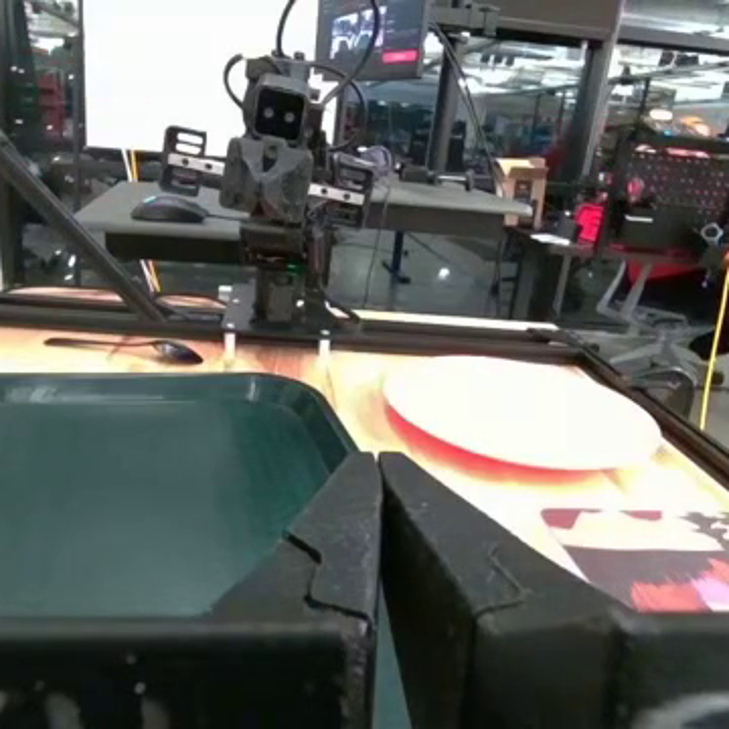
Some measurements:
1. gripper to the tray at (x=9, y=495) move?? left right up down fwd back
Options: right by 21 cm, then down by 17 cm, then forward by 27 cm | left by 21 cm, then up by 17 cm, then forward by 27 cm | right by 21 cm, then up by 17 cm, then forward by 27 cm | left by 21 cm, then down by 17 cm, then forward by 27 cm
left by 21 cm, then down by 17 cm, then forward by 27 cm
